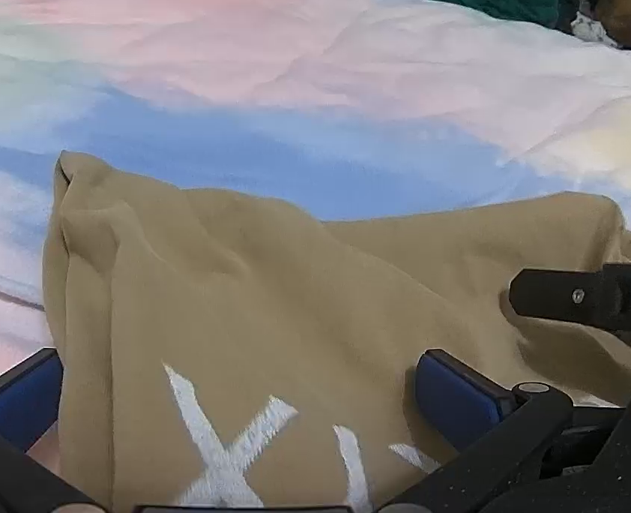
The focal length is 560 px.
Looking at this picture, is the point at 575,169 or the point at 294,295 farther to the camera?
the point at 575,169

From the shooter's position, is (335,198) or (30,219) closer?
(30,219)

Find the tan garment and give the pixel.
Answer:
[277, 298]

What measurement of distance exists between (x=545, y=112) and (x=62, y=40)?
15.87 inches

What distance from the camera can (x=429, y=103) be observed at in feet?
1.332

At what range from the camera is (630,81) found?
0.593m

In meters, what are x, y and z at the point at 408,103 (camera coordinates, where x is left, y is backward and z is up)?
(-0.070, -0.396, 0.111)

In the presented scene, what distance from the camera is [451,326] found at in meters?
0.172

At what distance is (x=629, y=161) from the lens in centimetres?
43.1

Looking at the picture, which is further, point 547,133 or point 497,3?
point 497,3

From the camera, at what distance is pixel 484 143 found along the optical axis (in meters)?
0.378

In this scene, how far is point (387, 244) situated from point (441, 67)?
320mm

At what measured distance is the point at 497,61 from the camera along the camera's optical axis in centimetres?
51.4

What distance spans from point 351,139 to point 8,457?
29.5cm

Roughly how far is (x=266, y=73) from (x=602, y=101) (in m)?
0.368

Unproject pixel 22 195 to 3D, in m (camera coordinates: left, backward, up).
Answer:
(0.134, -0.229, 0.027)

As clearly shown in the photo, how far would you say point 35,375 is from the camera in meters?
0.111

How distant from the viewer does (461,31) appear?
54.7cm
